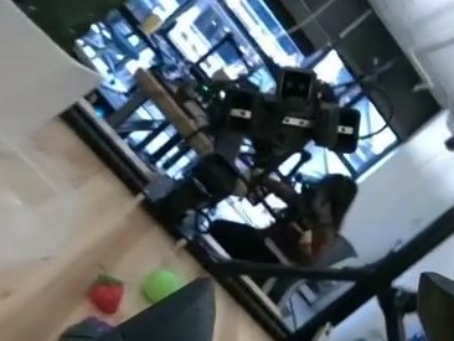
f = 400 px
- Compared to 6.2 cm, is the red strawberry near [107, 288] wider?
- No
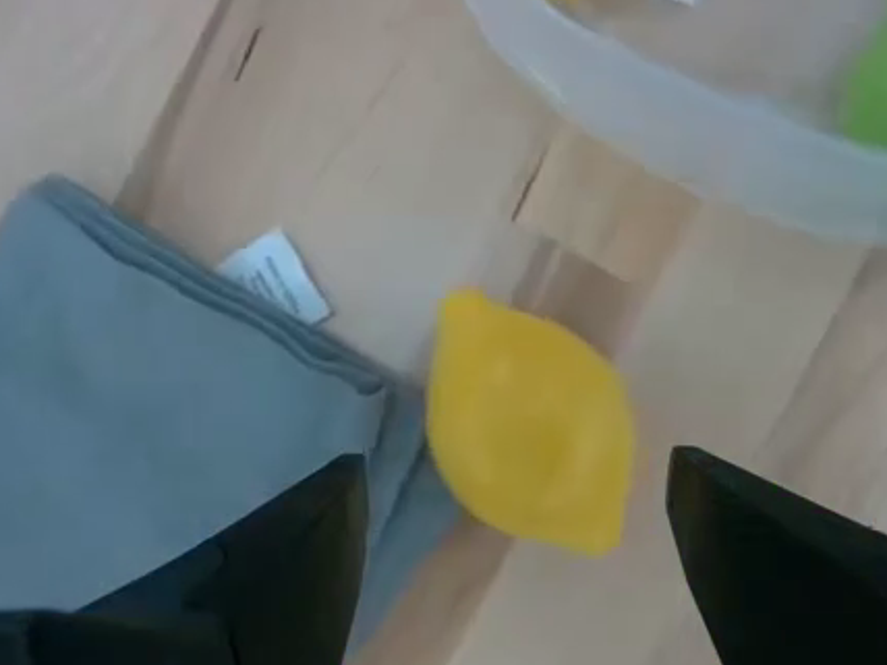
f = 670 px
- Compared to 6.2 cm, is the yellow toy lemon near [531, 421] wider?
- No
